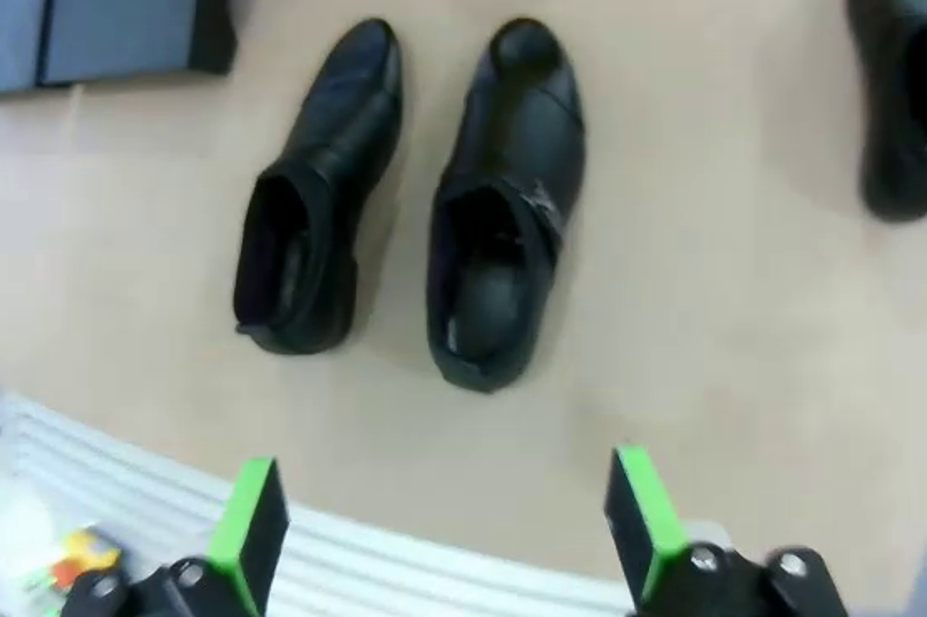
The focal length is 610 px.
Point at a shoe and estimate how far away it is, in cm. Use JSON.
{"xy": [509, 188], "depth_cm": 34.2}
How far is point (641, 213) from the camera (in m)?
0.415
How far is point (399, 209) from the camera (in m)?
0.464
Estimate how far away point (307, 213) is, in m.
0.419
